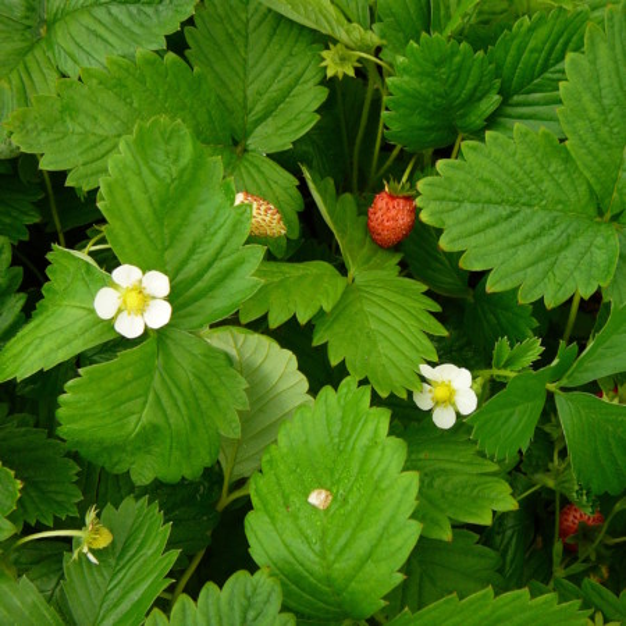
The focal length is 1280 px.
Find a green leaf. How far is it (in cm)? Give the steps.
Location: (349, 515)
Opposite edges: (330, 618), (347, 379)
Size in the image = √((347 - 330)² + (618 - 379)²) = 240 px
Physical size ≈ 5.0 cm
Depth = focal length × physical size / size in the image = 1280 × 5.0 / 240 = 26.7 cm
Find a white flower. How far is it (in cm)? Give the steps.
Location: (134, 301)
Opposite edges: (93, 306), (169, 292)
Size in the image = √((169 - 93)² + (306 - 292)²) = 77 px
Physical size ≈ 1.6 cm
Depth = focal length × physical size / size in the image = 1280 × 1.6 / 77 = 26.6 cm
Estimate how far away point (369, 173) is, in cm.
34.7
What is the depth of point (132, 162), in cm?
27.0
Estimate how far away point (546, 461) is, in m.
0.32
